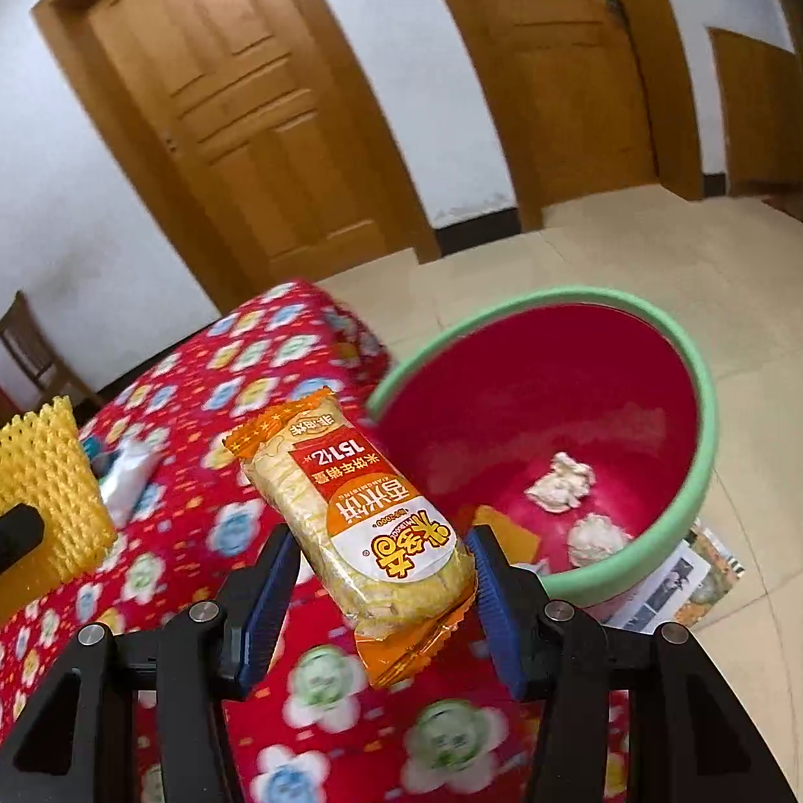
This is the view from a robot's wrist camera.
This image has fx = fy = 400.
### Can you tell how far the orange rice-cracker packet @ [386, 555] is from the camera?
roughly 10.1 cm

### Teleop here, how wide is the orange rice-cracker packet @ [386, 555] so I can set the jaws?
roughly 3.6 cm

